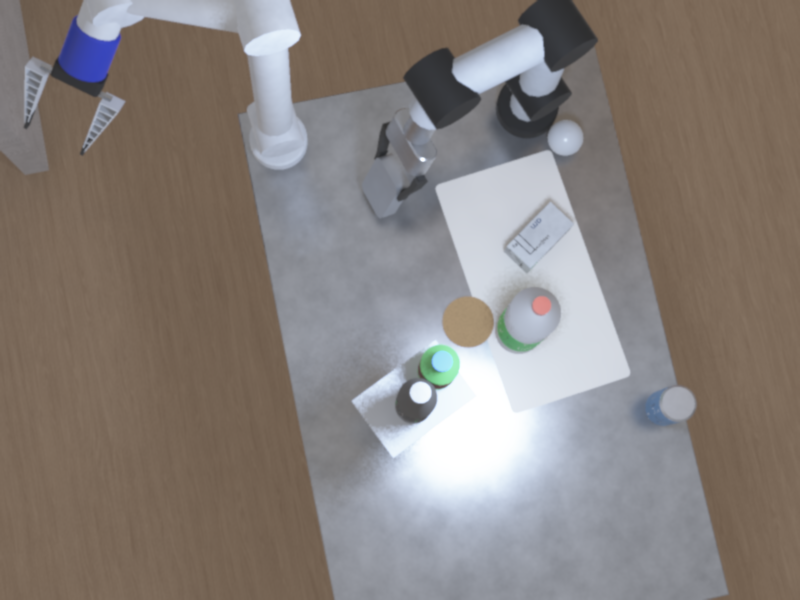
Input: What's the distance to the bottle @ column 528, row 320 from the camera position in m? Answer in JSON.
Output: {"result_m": 2.13}
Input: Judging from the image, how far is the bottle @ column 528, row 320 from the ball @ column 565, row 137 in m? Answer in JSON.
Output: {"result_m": 0.44}
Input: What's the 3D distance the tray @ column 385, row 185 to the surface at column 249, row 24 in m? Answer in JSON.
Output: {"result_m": 0.60}
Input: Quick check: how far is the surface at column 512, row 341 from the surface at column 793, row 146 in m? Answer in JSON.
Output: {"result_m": 1.53}
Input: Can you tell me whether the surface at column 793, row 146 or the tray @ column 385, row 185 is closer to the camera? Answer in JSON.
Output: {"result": "tray @ column 385, row 185"}
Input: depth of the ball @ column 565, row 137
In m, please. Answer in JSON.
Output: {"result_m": 2.39}
